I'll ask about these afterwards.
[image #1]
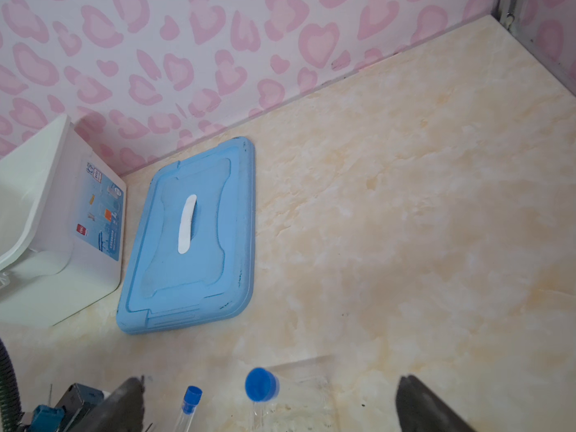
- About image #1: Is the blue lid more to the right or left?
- Left
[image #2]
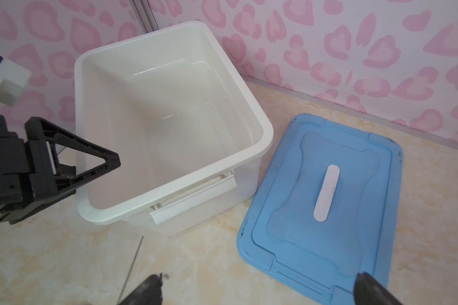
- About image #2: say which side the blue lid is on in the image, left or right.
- Right
